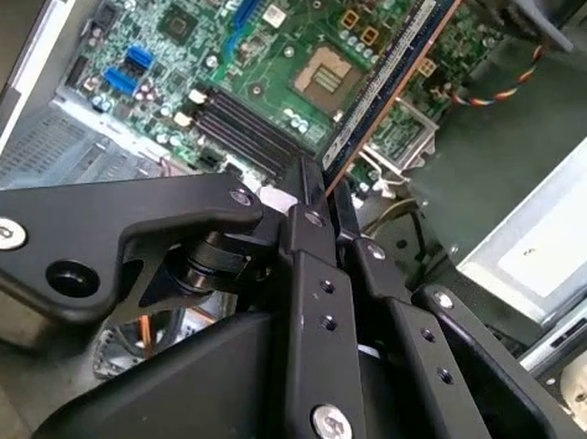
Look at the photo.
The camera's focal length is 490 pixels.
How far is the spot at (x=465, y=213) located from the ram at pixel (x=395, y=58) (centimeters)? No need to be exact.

From the spot at (x=465, y=213) to the ram at pixel (x=395, y=58) it is 18 centimeters.

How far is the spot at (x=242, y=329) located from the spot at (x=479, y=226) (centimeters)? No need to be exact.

From the spot at (x=242, y=329) to the spot at (x=479, y=226) it is 23 centimeters.

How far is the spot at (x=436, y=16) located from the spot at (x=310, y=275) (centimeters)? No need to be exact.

From the spot at (x=436, y=16) to the spot at (x=310, y=275) it is 8 centimeters.

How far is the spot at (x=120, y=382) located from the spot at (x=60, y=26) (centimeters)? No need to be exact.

From the spot at (x=120, y=382) to the spot at (x=60, y=26) it is 19 centimeters.

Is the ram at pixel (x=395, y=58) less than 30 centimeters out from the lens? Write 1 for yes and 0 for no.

1

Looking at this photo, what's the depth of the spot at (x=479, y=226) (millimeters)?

The estimated depth of the spot at (x=479, y=226) from the camera is 283 millimeters.

